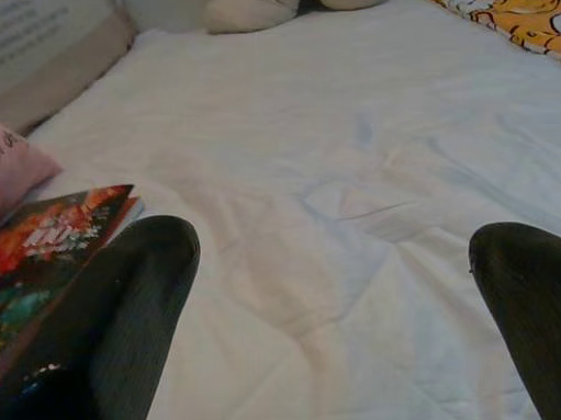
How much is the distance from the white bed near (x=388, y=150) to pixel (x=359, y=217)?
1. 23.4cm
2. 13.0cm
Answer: 2.
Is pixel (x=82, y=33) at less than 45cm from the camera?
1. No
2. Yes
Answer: 1.
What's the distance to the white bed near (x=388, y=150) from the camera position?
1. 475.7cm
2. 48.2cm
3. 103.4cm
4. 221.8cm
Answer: 2.
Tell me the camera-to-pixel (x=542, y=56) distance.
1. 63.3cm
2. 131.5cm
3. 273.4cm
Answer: 1.
